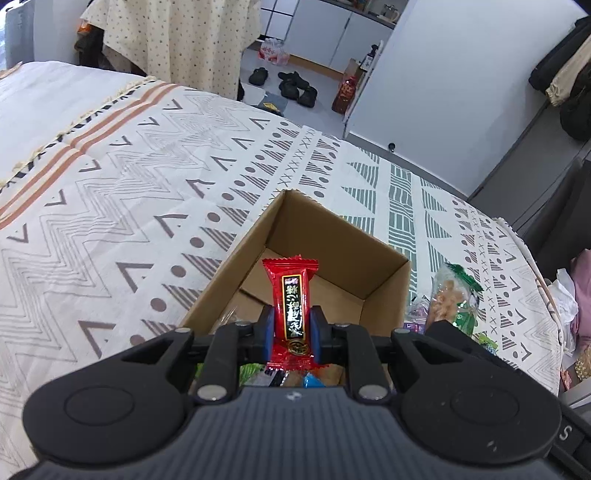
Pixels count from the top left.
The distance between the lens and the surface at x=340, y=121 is 162 cm.
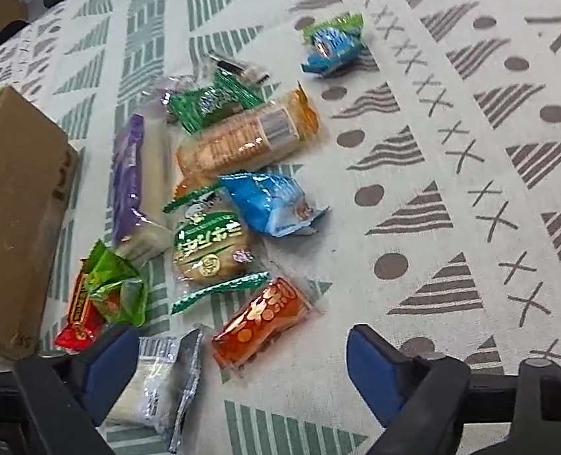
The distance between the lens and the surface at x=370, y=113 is 30 cm.
